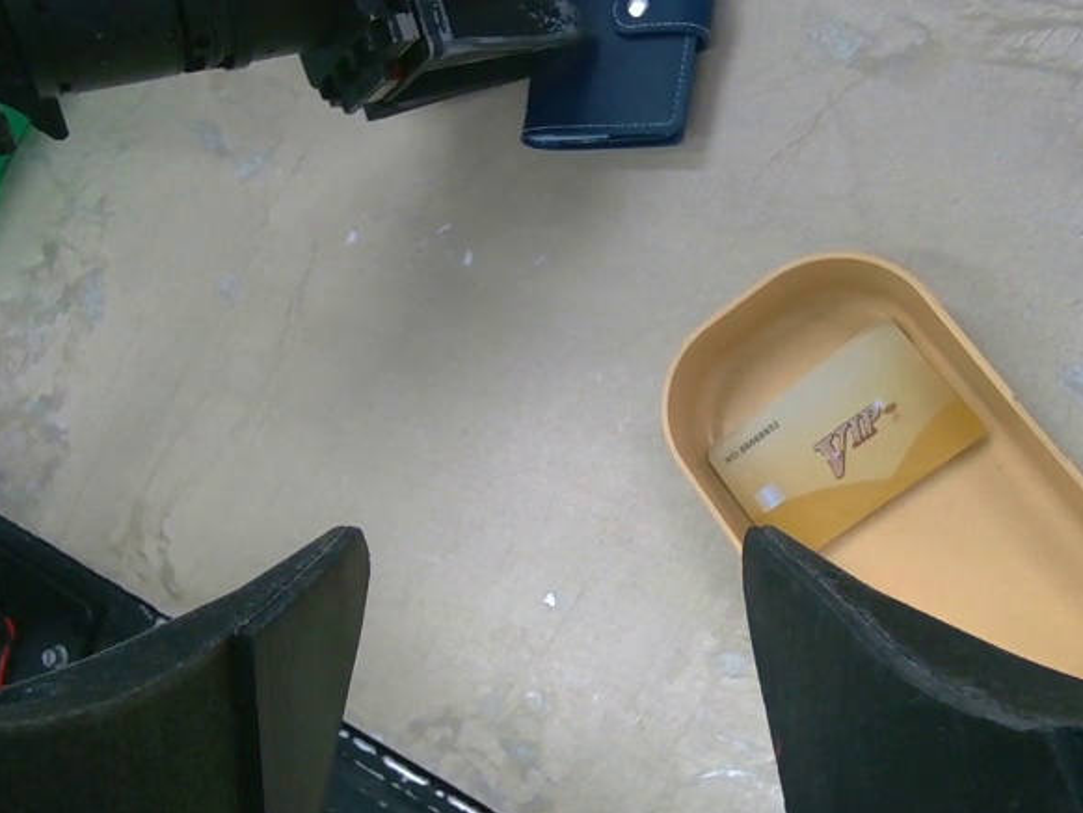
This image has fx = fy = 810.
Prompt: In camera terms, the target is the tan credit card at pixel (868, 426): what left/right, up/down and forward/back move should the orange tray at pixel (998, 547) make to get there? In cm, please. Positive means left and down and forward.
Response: [+4.1, -4.3, +1.4]

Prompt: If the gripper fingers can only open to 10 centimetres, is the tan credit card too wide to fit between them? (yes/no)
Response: no

